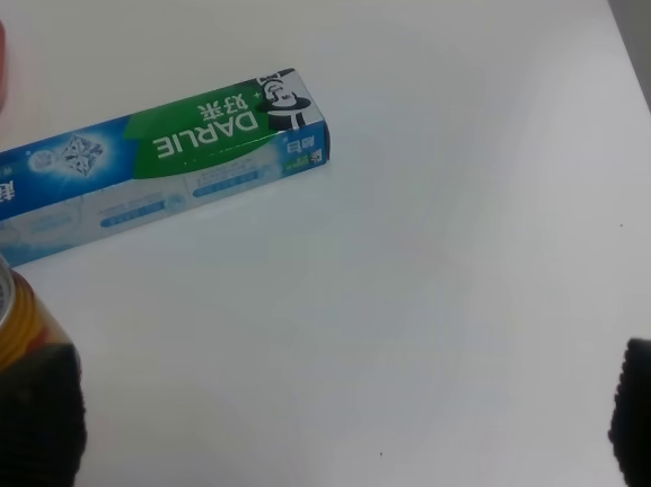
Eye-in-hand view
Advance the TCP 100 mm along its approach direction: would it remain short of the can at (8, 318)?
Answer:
Yes
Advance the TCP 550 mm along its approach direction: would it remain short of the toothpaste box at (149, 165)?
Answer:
No
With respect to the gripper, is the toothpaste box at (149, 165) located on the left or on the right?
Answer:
Left
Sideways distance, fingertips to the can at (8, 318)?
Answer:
Left 15 cm
